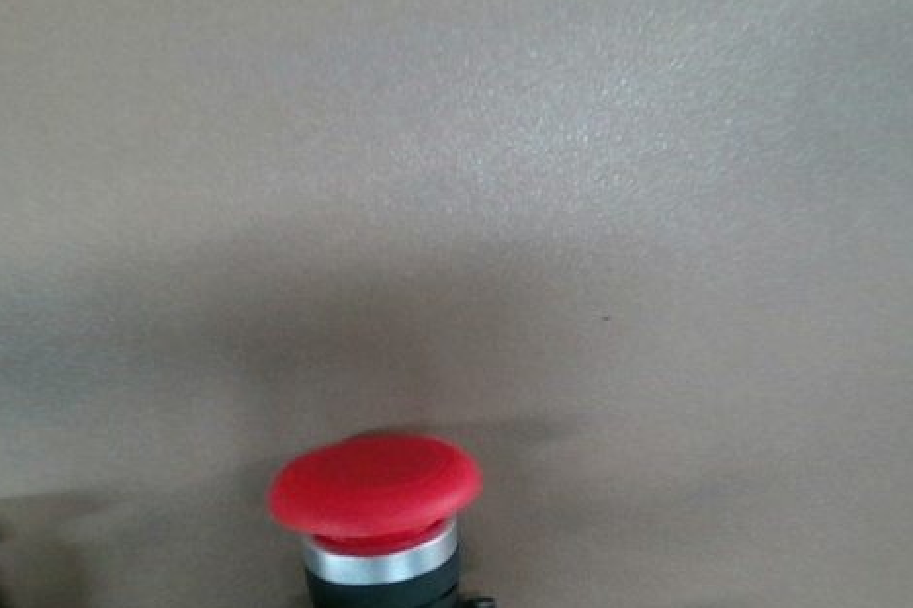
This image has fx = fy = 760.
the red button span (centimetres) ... 3.9
